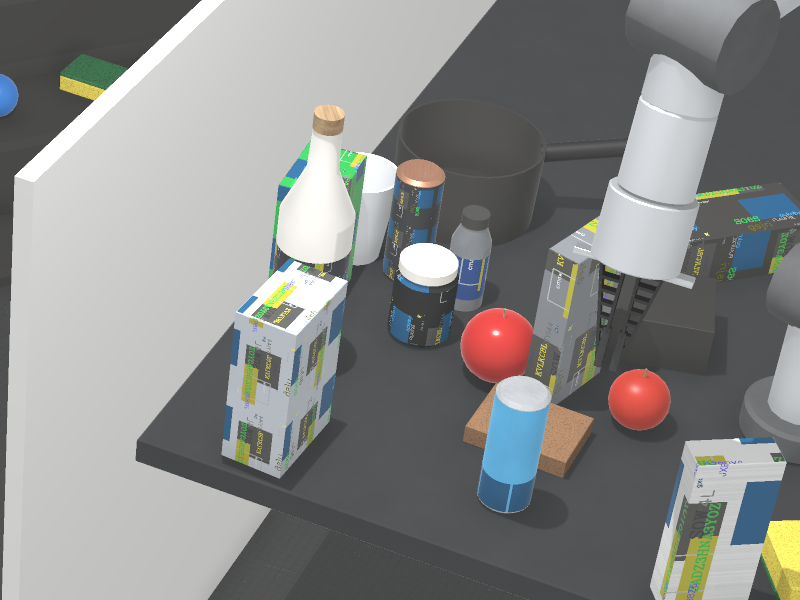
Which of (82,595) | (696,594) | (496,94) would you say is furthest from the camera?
(496,94)

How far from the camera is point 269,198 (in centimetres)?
283.3

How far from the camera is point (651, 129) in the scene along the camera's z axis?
190.4cm

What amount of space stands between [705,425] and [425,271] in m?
0.331

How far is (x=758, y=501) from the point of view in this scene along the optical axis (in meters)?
2.098

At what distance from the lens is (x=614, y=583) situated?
218.4 cm

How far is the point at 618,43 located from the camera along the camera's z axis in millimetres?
3055

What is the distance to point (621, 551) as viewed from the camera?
2.222 metres

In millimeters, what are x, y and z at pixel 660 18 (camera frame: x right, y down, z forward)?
(210, -227, 1873)

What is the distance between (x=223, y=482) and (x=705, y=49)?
0.695m

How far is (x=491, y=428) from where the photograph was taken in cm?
220.5

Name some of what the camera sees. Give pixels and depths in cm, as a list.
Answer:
- box (718, 519): 210.0 cm

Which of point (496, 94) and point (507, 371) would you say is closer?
point (507, 371)

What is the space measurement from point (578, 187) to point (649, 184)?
0.837 metres

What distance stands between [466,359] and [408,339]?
3.09 inches

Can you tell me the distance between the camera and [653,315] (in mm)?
2450

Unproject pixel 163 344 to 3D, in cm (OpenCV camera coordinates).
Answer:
(-26.8, 5.0, 262.7)
